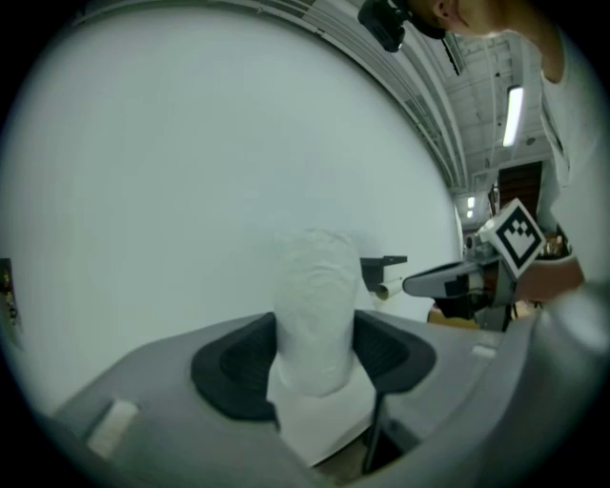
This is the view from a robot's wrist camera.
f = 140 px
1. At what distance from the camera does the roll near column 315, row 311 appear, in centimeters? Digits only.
7.2
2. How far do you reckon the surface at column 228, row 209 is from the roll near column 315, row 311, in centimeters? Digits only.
23.2
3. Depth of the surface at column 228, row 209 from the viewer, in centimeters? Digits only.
22.9
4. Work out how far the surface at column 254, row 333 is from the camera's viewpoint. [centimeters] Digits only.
6.1
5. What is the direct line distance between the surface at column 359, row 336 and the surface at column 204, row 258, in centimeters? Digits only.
23.9
